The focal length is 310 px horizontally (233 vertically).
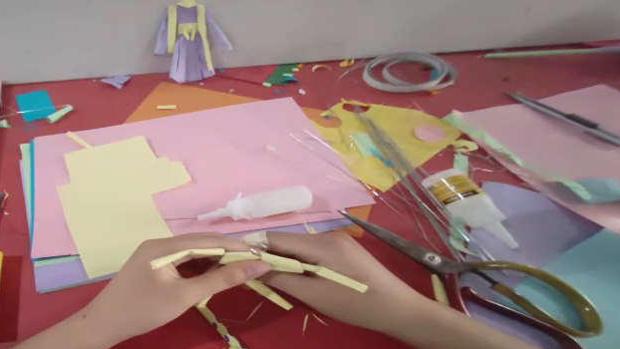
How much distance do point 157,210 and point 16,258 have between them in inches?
5.80

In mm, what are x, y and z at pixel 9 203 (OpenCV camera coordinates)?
(-287, 23, 234)

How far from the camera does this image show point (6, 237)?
0.676ft

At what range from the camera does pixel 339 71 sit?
1.725 feet

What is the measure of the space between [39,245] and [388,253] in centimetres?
31.9

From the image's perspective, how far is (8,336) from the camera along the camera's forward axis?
149 mm

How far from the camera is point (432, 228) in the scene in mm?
359

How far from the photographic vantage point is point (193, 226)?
277mm

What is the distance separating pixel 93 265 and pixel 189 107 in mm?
282

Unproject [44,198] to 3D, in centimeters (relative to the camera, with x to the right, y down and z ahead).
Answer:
(-25.2, 1.8, 24.9)

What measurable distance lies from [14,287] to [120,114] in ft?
0.96

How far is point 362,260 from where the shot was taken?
221 mm

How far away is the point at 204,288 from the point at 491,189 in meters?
0.33

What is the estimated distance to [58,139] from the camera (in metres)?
0.31

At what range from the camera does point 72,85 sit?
39.0cm

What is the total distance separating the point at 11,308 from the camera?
6.46 inches

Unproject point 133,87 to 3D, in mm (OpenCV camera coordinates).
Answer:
(-222, -162, 410)

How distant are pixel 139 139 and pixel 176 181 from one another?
9.0 centimetres
